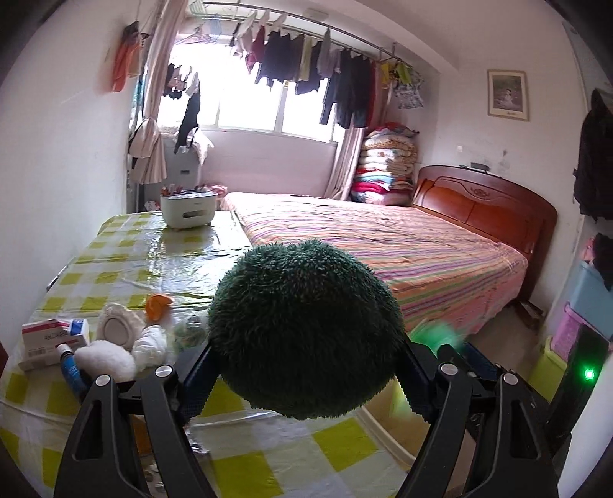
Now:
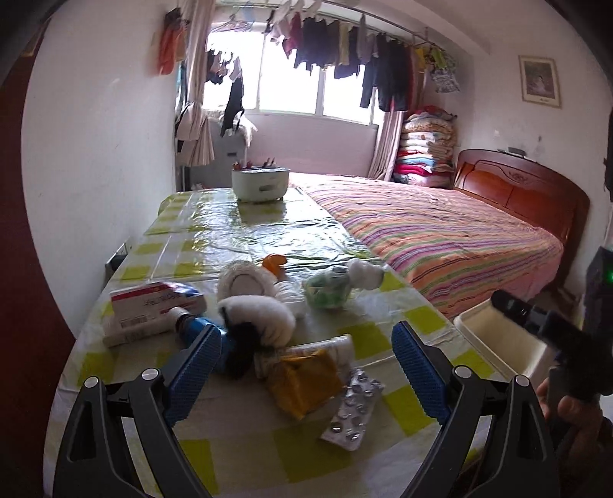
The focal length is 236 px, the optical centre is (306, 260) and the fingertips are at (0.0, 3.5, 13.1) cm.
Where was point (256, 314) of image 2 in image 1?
[90, 363]
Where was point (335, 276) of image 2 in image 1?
[191, 327]
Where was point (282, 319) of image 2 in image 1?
[112, 370]
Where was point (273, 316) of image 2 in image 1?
[102, 367]
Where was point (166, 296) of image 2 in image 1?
[59, 333]
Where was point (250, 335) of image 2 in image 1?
[88, 380]
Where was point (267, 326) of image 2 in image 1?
[100, 375]
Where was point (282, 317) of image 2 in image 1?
[112, 369]
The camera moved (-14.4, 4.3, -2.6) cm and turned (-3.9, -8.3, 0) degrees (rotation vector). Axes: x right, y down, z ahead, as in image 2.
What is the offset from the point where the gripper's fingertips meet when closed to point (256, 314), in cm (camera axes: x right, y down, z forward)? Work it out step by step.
In image 1: (90, 363)
Lens distortion: too large to triangulate
Depth ≈ 20.0 cm
Right of the camera = (x − centre x) × depth ÷ focal length = (256 − 306) × 20.0 ÷ 236 = -4.2 cm
Down from the camera = (y − centre y) × depth ÷ focal length = (314 − 260) × 20.0 ÷ 236 = 4.6 cm
From the fingertips = (right, down, depth) − fingertips = (-4.2, 4.6, 20.0) − (0.0, 3.5, 13.1) = (-4.2, 1.1, 6.9) cm
Between the fingers? no
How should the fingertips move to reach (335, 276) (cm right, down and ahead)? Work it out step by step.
In image 1: (191, 327)
Lens distortion: too large to triangulate
Depth ≈ 31.3 cm
Right of the camera = (x − centre x) × depth ÷ focal length = (335 − 306) × 31.3 ÷ 236 = 3.8 cm
Down from the camera = (y − centre y) × depth ÷ focal length = (276 − 260) × 31.3 ÷ 236 = 2.1 cm
From the fingertips = (right, down, depth) − fingertips = (3.8, 2.1, 31.3) − (0.0, 3.5, 13.1) = (3.8, -1.4, 18.2) cm
Between the fingers? no
